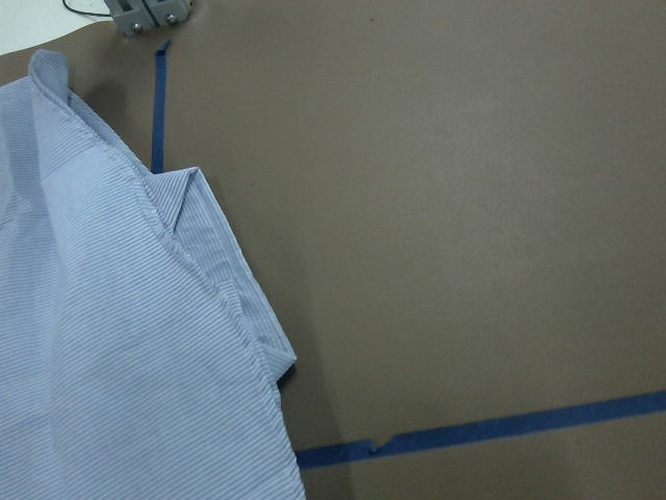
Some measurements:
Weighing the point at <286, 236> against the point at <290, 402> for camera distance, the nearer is the point at <290, 402>.
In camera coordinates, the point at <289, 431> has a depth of 27 centimeters.
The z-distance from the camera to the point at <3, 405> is 31 centimeters.
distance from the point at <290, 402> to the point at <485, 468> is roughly 11 centimeters
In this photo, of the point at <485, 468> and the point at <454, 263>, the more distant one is the point at <454, 263>.
